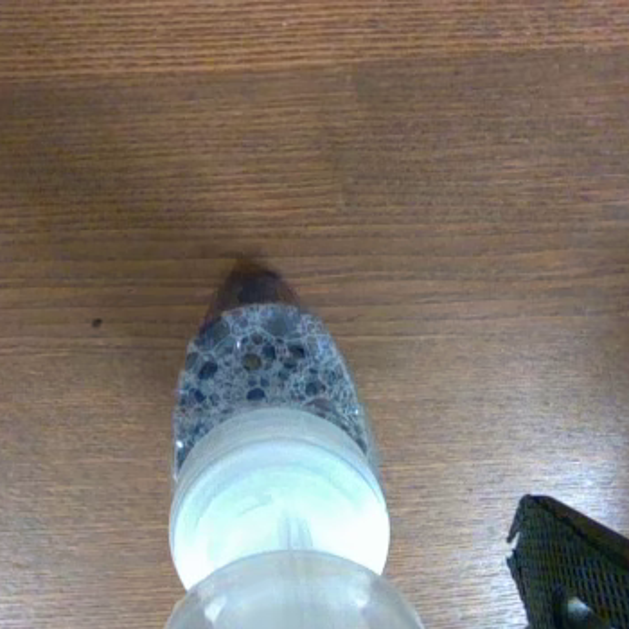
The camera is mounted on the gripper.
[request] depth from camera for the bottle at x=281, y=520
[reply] approximately 10 centimeters
